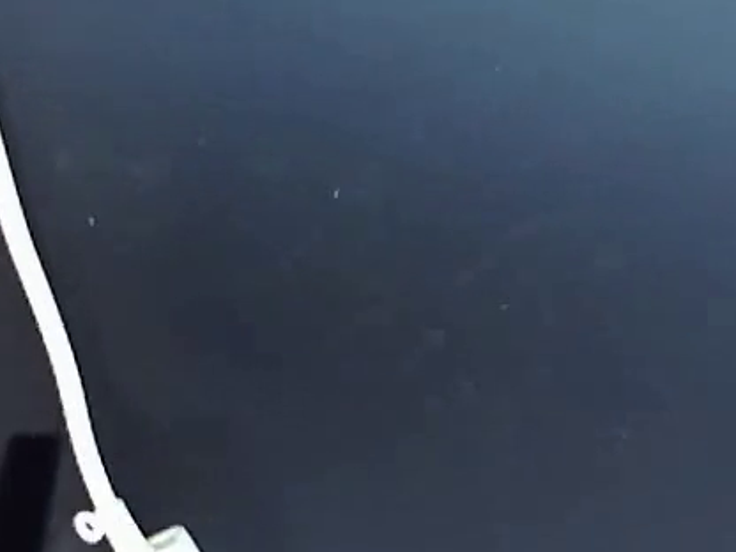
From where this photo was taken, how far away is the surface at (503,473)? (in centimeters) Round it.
Estimated at 56 cm.
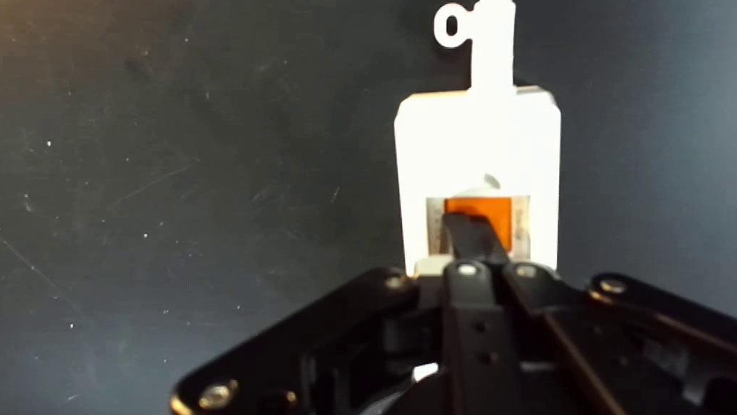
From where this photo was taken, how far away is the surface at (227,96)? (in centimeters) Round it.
Estimated at 21 cm.
